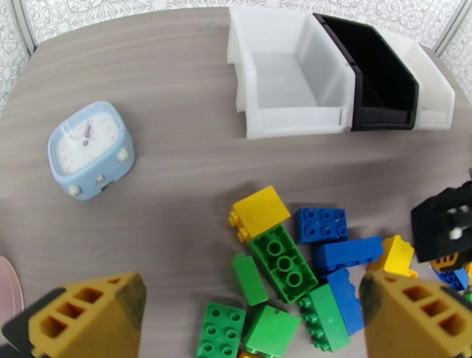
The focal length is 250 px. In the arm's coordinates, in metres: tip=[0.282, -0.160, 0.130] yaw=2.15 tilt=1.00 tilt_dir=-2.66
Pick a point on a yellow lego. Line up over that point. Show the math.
Yellow lego: at (259, 211)
Where the gripper would land: (228, 293)
Offset right in the picture ≈ 0.021 m
Offset up in the picture ≈ 0.067 m
Picture right, in the arm's axes = (cos(yaw), sin(yaw)) = (cos(2.15), sin(2.15)) = (-0.547, 0.837)
Picture up, in the arm's axes = (-sin(yaw), cos(yaw)) = (-0.837, -0.547)
Move = offset right × picture right + offset up × picture up = 0.021 × (-0.547, 0.837) + 0.067 × (-0.837, -0.547) = (-0.068, -0.019) m
Goal = tip + move = (0.282, -0.160) + (-0.068, -0.019) = (0.214, -0.179) m
Length of the move = √((-0.068)² + (-0.019)²) = 0.071 m
Lined up to begin with (within 0.02 m)? 0.071 ≥ 0.02, so no
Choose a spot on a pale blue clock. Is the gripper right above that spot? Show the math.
Pale blue clock: at (91, 151)
Where the gripper would land: (228, 293)
Offset right in the picture ≈ -0.141 m
Offset up in the picture ≈ 0.113 m
Picture right, in the arm's axes = (cos(yaw), sin(yaw)) = (cos(2.15), sin(2.15)) = (-0.547, 0.837)
Picture up, in the arm's axes = (-sin(yaw), cos(yaw)) = (-0.837, -0.547)
Move = offset right × picture right + offset up × picture up = -0.141 × (-0.547, 0.837) + 0.113 × (-0.837, -0.547) = (-0.017, -0.180) m
Goal = tip + move = (0.282, -0.160) + (-0.017, -0.180) = (0.265, -0.340) m
Length of the move = √((-0.017)² + (-0.180)²) = 0.181 m
Lined up (within 0.02 m)? 0.181 ≥ 0.02, so no
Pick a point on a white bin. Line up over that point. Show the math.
White bin: at (297, 80)
Where the gripper would land: (228, 293)
Offset right in the picture ≈ 0.085 m
Offset up in the picture ≈ 0.265 m
Picture right, in the arm's axes = (cos(yaw), sin(yaw)) = (cos(2.15), sin(2.15)) = (-0.547, 0.837)
Picture up, in the arm's axes = (-sin(yaw), cos(yaw)) = (-0.837, -0.547)
Move = offset right × picture right + offset up × picture up = 0.085 × (-0.547, 0.837) + 0.265 × (-0.837, -0.547) = (-0.268, -0.074) m
Goal = tip + move = (0.282, -0.160) + (-0.268, -0.074) = (0.014, -0.234) m
Length of the move = √((-0.268)² + (-0.074)²) = 0.278 m
Lined up to begin with (within 0.02 m)? 0.278 ≥ 0.02, so no
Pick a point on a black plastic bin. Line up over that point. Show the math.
Black plastic bin: at (386, 97)
Where the gripper would land: (228, 293)
Offset right in the picture ≈ 0.225 m
Offset up in the picture ≈ 0.251 m
Picture right, in the arm's axes = (cos(yaw), sin(yaw)) = (cos(2.15), sin(2.15)) = (-0.547, 0.837)
Picture up, in the arm's axes = (-sin(yaw), cos(yaw)) = (-0.837, -0.547)
Move = offset right × picture right + offset up × picture up = 0.225 × (-0.547, 0.837) + 0.251 × (-0.837, -0.547) = (-0.333, 0.051) m
Goal = tip + move = (0.282, -0.160) + (-0.333, 0.051) = (-0.051, -0.109) m
Length of the move = √((-0.333)² + 0.051²) = 0.337 m
Lined up to begin with (within 0.02 m)? 0.337 ≥ 0.02, so no
